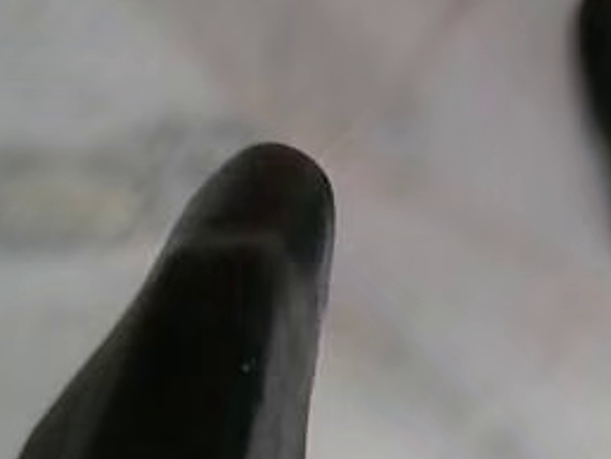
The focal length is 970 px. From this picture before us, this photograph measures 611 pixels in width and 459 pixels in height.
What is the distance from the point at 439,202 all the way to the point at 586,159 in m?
0.101

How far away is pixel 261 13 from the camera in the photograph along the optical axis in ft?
2.093

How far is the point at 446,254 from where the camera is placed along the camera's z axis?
0.643m

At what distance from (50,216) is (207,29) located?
0.578ft

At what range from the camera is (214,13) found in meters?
0.646

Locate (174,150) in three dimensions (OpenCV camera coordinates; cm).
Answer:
(-8.9, -5.5, 67.4)

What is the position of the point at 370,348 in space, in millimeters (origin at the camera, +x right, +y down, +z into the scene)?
(45, 81, 670)

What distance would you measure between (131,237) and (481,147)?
0.253m

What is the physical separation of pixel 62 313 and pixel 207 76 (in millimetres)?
203

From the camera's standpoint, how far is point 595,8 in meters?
0.578

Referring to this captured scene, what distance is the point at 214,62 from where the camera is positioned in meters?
0.654

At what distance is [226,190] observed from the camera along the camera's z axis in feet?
0.307

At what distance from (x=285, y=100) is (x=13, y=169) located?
203 mm

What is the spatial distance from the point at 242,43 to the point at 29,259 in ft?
0.726

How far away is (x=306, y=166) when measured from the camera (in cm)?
10.2

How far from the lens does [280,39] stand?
639 mm

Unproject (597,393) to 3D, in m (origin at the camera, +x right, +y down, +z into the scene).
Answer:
(0.196, 0.111, 0.640)

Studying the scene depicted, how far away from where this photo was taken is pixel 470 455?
2.196 feet
